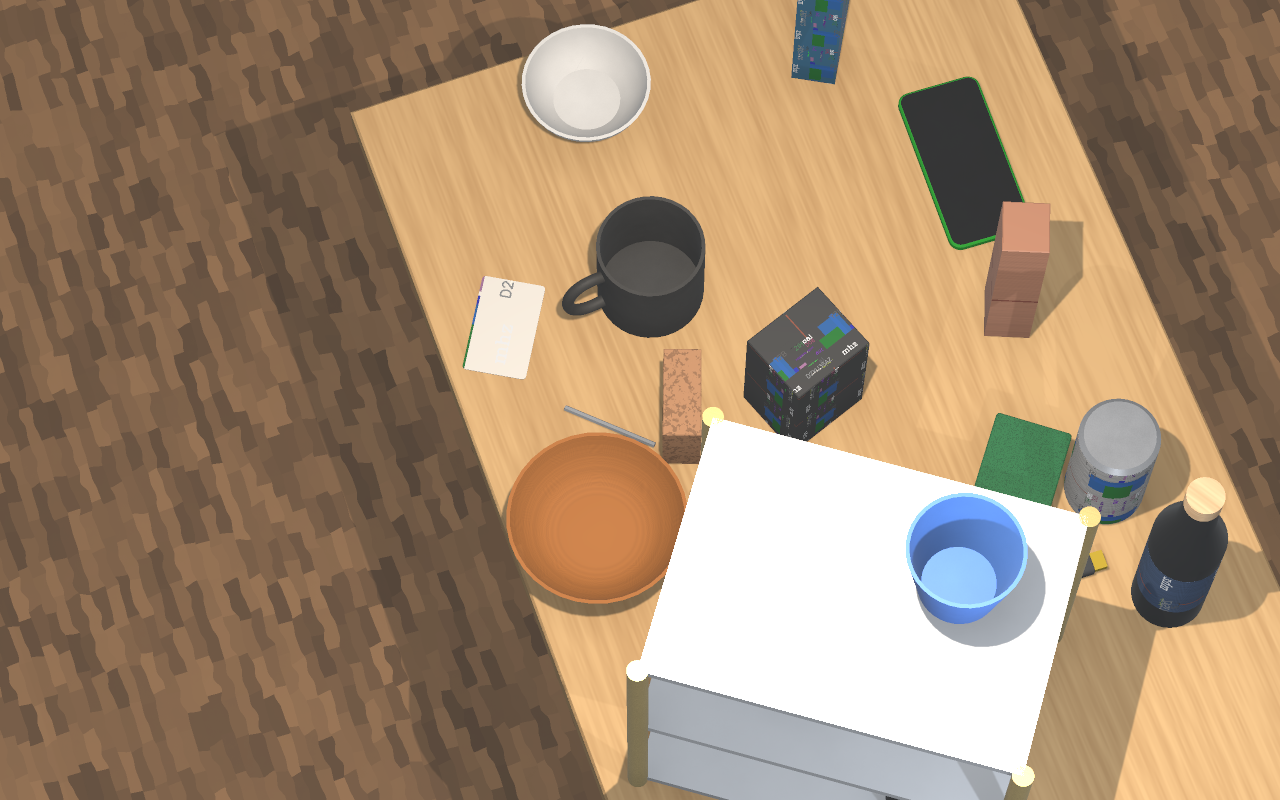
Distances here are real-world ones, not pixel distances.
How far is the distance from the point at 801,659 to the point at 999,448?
0.405 m

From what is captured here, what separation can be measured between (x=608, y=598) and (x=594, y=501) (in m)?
0.099

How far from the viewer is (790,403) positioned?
313.0cm

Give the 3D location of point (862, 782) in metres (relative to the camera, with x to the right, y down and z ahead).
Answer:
(0.169, 0.291, 2.962)

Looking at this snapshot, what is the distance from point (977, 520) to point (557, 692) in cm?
116.0

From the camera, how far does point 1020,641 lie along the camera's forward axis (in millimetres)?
2858

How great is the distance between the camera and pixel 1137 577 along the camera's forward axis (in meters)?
3.129

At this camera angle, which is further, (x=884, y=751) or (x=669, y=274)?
(x=669, y=274)

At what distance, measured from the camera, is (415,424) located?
4043 millimetres

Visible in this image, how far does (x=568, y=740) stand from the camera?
12.855 ft

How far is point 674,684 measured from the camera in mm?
2990

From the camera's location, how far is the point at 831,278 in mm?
3273

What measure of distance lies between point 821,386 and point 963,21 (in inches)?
16.54

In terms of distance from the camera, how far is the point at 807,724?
297.8 cm

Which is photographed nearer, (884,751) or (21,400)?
(884,751)

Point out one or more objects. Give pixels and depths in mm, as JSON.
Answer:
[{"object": "box", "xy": [1017, 269], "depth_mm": 3121}]

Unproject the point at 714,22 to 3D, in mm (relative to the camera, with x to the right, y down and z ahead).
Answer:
(64, -326, 3361)

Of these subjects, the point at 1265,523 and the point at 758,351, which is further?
the point at 1265,523
